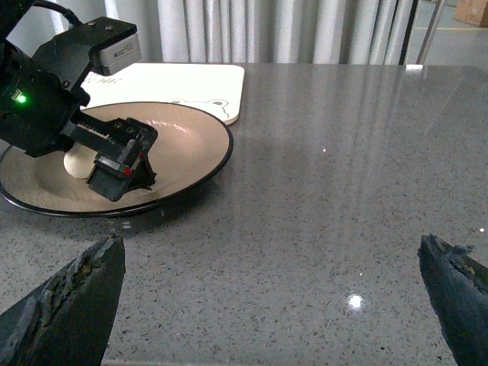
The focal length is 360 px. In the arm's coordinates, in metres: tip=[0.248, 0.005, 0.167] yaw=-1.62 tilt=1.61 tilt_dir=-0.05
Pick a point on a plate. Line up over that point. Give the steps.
Plate: at (207, 170)
Going straight down, the gripper lands: below the image
Offset right in the image ≈ -0.036 m
Offset up in the image ≈ 0.207 m
Image right, in the arm's axes = (cos(yaw), sin(yaw)) = (cos(-1.62), sin(-1.62)) = (-0.049, -0.999)
Image up, in the arm's axes = (-sin(yaw), cos(yaw)) = (0.999, -0.049)
Move = offset right · image right + offset up · image up = -0.036 · (-0.049, -0.999) + 0.207 · (0.999, -0.049) = (0.209, 0.026) m
Target = tip + move = (0.248, 0.005) + (0.209, 0.026) = (0.457, 0.031) m
Length of the move = √(0.209² + 0.026²) = 0.211 m
Already lined up (within 0.02 m)? 0.211 ≥ 0.02, so no
